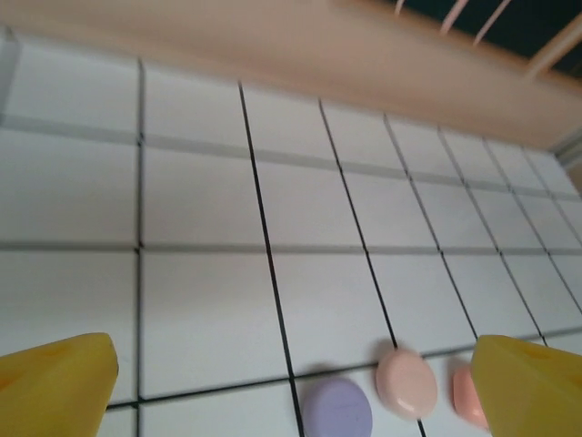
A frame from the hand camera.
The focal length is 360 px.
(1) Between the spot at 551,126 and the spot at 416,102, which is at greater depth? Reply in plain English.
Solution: Checking the spot at 551,126 against the spot at 416,102, the farther from the camera turns out to be the spot at 551,126.
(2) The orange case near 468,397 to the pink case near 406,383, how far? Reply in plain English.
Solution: The estimated distance from the pink case near 406,383 to the orange case near 468,397 is 61 millimeters.
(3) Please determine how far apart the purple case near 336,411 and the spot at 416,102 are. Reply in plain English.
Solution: The purple case near 336,411 and the spot at 416,102 sit about 427 millimeters from each other.
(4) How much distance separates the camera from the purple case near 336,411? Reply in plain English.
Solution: Judging by eye, the purple case near 336,411 is 238 millimeters from the camera.
